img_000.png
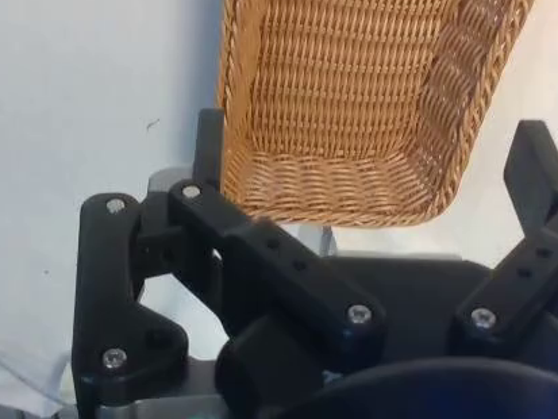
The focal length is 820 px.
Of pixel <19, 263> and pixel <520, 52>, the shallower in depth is pixel <520, 52>.
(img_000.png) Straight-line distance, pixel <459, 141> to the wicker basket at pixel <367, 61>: 8.8 cm.
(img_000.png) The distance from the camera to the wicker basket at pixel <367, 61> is 60.8 cm.
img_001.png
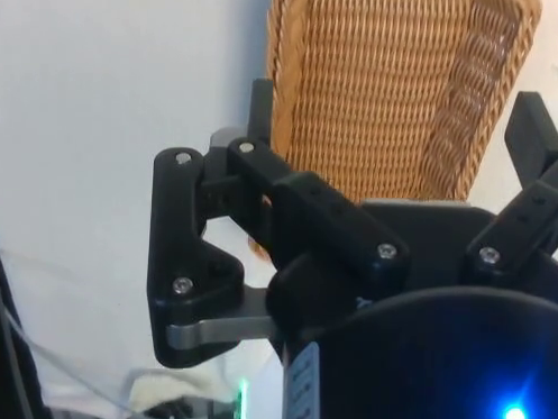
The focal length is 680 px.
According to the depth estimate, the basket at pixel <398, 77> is 57.6 cm from the camera.
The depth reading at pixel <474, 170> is 58.4 cm.
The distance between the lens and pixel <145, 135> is 63.6 cm.
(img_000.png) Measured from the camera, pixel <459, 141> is 59.9 cm away.
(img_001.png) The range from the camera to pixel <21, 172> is 67.0 cm.
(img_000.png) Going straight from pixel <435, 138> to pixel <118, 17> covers 25.1 cm.
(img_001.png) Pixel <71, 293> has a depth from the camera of 79.3 cm.
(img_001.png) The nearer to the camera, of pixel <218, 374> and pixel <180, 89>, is pixel <180, 89>.
